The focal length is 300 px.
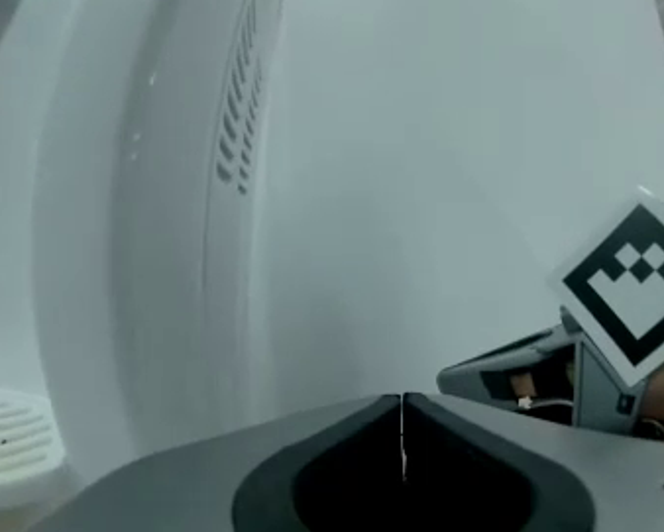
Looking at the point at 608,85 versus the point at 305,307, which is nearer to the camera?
the point at 305,307

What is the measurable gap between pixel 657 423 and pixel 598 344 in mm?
59

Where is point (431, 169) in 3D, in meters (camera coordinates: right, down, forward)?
(0.121, -0.123, 0.346)

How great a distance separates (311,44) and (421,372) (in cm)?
43.9

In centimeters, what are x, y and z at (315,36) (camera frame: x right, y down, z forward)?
(-3.2, -27.1, 30.4)

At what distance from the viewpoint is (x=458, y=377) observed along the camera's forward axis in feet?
0.580

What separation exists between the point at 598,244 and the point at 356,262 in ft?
0.859

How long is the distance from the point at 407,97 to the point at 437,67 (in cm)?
6.8

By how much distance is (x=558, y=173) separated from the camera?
38.2cm

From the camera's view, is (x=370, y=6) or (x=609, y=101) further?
(x=609, y=101)

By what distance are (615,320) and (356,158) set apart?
299 mm

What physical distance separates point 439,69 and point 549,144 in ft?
0.734

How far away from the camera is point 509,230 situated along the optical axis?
1.234ft

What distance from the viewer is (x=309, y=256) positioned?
1.098 ft

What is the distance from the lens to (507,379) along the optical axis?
14.9 cm

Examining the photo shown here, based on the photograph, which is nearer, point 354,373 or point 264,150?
point 264,150

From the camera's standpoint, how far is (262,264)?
12.92 inches

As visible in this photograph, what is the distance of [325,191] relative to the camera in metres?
0.329

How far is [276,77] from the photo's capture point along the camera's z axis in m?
0.304

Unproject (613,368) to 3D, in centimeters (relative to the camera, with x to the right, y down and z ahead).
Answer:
(11.8, 4.7, 8.8)

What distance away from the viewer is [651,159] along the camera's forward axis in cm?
43.3
